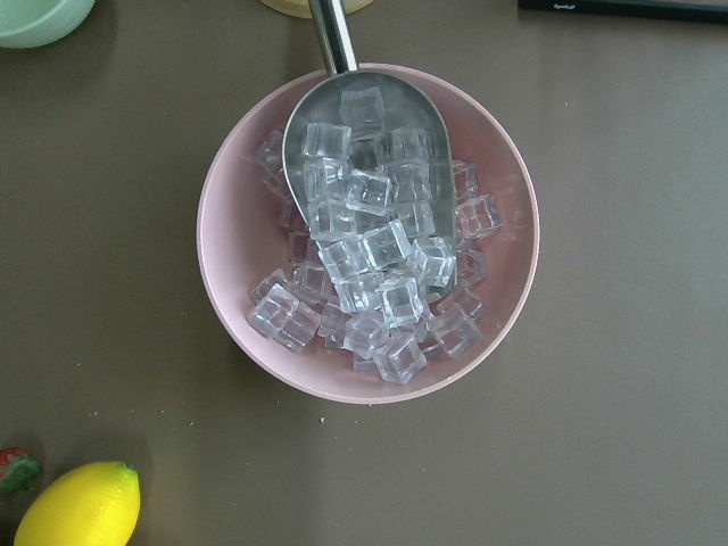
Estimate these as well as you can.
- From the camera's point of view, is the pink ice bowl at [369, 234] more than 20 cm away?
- Yes
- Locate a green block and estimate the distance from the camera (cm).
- I can't spot any green block.
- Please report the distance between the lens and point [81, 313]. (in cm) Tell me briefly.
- It's about 40.2 cm away.
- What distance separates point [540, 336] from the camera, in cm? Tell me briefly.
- Roughly 39.6 cm.
